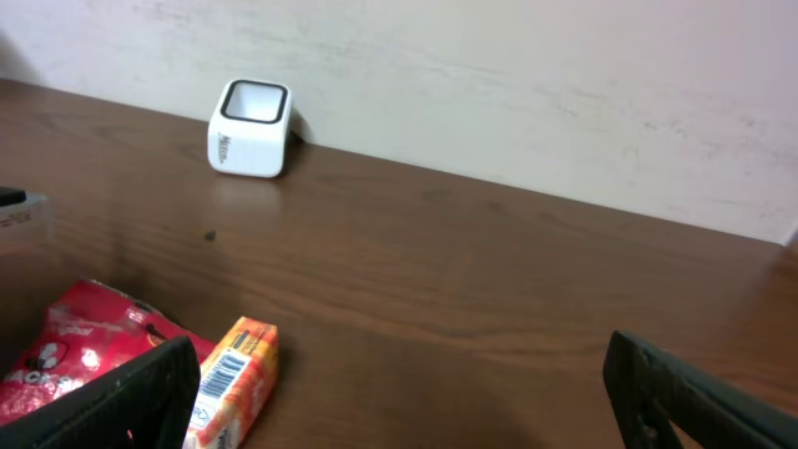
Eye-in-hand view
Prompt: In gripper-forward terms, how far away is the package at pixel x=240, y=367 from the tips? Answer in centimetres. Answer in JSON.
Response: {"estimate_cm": 9.0}

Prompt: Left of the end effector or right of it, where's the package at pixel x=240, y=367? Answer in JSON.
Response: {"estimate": "left"}

